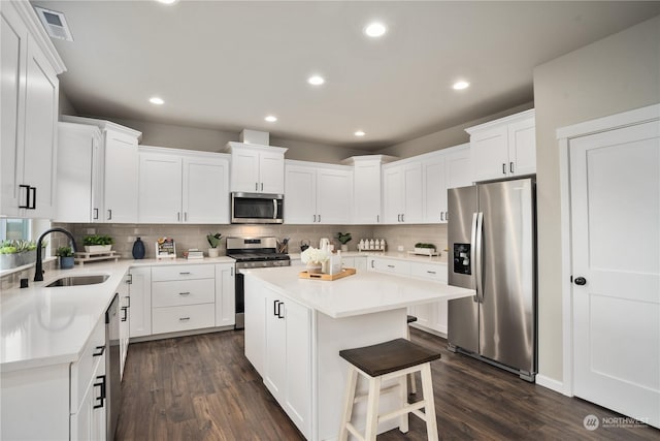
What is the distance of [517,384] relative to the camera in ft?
9.26

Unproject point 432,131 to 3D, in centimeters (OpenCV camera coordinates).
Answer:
(146, -126, 488)

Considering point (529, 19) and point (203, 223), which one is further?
point (203, 223)

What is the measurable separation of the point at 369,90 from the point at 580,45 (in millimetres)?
1697

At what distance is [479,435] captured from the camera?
2.14m

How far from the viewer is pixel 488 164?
3.46 m

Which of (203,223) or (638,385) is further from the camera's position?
(203,223)

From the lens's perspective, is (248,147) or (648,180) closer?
(648,180)

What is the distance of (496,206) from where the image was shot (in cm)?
312

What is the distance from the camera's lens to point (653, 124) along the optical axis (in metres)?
2.24

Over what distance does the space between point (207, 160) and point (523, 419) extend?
13.7 ft

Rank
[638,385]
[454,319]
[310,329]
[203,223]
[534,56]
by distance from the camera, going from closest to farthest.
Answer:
[310,329]
[638,385]
[534,56]
[454,319]
[203,223]

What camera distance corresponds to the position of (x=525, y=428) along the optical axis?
7.26 ft

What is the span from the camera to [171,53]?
2.67m

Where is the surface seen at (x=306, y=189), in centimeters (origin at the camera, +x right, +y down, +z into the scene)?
(-35, -46, 516)

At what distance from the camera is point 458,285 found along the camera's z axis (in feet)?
11.5

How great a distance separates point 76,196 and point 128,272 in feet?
2.99

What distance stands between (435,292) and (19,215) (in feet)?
7.08

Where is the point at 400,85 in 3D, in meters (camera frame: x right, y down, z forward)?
(0.67, -1.29, 3.28)

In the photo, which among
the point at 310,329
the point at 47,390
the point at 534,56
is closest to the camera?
the point at 47,390

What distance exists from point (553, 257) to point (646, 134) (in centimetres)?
104

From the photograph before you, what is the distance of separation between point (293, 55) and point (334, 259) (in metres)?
1.63

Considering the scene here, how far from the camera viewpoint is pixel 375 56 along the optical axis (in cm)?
272
